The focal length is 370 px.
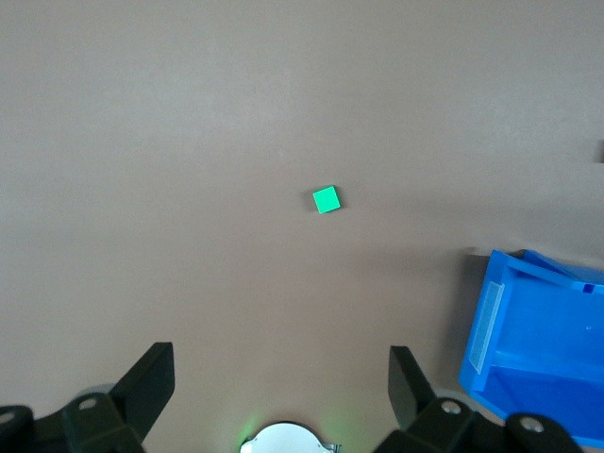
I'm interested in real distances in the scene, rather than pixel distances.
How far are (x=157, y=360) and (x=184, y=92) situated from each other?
1.807 feet

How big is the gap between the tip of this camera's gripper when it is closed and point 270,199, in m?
0.473

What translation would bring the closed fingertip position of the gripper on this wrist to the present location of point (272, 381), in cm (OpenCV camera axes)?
(-5.2, 22.6, 53.0)

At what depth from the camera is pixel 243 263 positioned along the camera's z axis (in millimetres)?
649

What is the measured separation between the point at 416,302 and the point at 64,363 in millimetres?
693

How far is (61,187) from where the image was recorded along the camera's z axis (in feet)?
2.104

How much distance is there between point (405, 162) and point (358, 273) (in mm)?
201

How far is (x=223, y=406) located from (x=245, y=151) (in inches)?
19.39

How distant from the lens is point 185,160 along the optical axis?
0.616 m

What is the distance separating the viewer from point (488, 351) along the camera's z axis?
0.575m

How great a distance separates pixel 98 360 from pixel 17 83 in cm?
51.8

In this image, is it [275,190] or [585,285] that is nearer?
[585,285]

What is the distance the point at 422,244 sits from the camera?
2.020 ft

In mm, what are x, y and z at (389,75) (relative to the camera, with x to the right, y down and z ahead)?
(131, -241, 565)

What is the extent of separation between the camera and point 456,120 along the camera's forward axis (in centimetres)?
57.1

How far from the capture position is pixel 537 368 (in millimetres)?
649

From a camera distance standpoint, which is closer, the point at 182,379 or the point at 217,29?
the point at 217,29

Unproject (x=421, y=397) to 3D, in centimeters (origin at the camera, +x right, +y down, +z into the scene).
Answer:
(3.7, 5.3, 11.5)

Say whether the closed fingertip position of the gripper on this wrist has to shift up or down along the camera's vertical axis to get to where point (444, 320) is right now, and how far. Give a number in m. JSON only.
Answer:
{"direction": "down", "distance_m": 0.096}

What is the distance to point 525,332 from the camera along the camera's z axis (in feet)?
2.089

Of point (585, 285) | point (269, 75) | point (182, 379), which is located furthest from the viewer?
point (182, 379)

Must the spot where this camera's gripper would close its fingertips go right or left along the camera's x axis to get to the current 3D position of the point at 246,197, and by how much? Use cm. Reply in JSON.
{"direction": "left", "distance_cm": 8.8}

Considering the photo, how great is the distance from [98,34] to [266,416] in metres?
0.738

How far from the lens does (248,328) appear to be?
0.675 meters

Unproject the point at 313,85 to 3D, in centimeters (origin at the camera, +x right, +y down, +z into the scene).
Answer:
(1.4, -22.9, 57.6)

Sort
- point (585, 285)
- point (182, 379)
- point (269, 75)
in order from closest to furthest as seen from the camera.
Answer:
point (585, 285)
point (269, 75)
point (182, 379)

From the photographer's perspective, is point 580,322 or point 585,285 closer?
point 585,285
